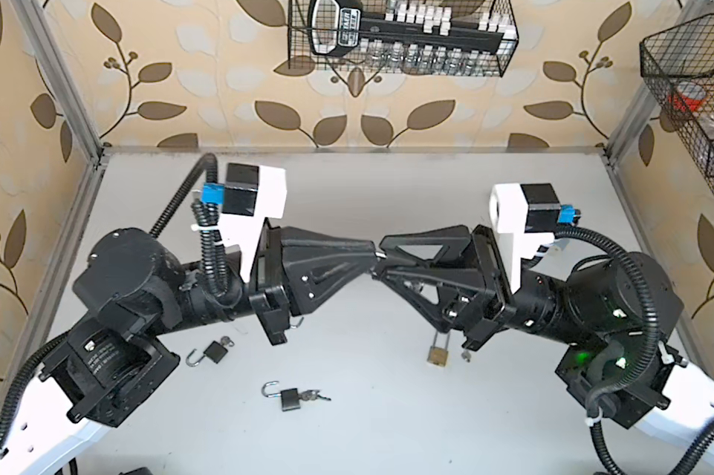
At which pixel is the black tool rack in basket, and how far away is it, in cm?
(337, 27), 86.6 cm
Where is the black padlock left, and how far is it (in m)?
(216, 350), 0.934 m
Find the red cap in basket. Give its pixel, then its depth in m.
(689, 96), 0.890 m
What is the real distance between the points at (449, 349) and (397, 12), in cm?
55.8
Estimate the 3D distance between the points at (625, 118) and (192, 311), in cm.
109.0
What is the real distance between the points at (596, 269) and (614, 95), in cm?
85.7
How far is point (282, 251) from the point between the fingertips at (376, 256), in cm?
8.2
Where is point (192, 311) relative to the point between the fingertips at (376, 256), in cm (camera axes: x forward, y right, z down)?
-1.4, -15.6, 4.5
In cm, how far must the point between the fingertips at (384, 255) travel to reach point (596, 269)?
17.2
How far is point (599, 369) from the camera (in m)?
0.484
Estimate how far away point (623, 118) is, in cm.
118.6
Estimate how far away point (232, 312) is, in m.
0.461
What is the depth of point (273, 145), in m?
1.271
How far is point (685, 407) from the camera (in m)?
0.458
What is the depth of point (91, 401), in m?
0.427
